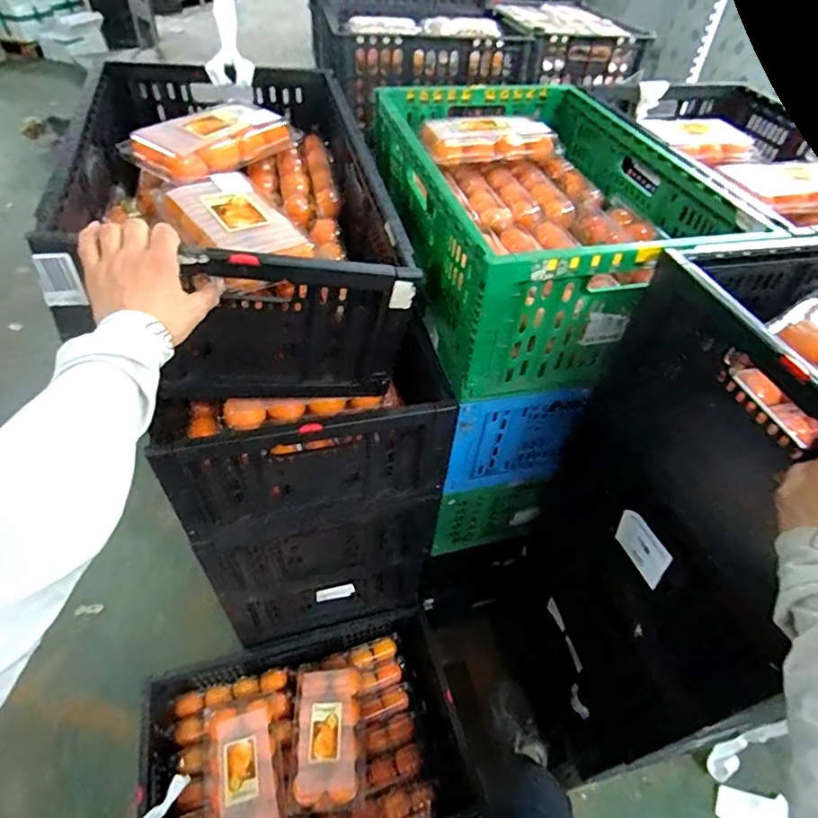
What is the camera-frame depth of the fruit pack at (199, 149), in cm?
75.5
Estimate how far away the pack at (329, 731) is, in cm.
96.2
